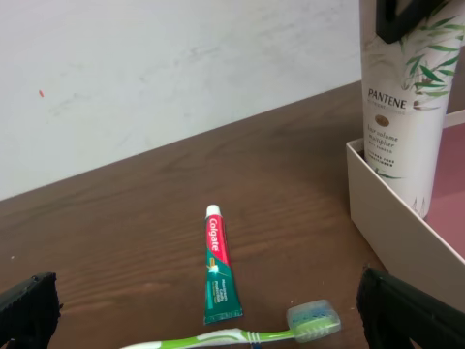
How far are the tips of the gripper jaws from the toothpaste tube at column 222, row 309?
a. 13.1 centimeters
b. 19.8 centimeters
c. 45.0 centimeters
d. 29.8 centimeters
b.
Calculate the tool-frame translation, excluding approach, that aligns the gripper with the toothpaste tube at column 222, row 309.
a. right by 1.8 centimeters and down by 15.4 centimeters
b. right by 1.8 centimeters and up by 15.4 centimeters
a.
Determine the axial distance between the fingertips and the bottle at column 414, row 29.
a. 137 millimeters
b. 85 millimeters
a.
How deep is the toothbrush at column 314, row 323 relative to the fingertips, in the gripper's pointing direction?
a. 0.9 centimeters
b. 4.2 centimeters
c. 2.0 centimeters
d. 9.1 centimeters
d.
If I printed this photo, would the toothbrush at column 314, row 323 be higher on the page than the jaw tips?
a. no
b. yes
a.
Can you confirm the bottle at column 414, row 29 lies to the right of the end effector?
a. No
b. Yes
b.
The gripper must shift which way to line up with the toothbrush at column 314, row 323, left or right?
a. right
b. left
a.
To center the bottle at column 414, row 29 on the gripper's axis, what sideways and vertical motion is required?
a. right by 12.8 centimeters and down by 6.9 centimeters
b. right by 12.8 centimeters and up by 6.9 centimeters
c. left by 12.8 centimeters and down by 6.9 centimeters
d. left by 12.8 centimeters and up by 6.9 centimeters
b.
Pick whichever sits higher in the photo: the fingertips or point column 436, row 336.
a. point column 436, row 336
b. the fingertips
b.
